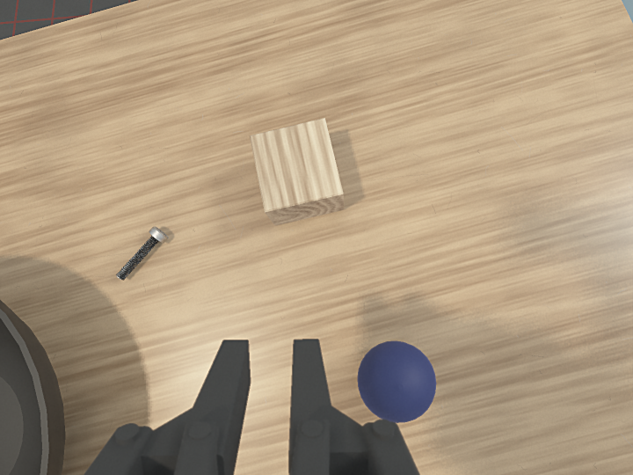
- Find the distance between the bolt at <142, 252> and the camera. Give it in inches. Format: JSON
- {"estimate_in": 9.8}
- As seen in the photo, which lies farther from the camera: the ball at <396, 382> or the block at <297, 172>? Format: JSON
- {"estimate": "block"}
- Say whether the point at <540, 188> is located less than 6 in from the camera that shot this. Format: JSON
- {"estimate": false}
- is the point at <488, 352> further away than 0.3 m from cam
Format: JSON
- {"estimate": false}
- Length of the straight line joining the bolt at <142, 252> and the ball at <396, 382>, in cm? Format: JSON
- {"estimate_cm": 16.4}
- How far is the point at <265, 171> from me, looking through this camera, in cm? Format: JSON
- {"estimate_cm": 22.5}
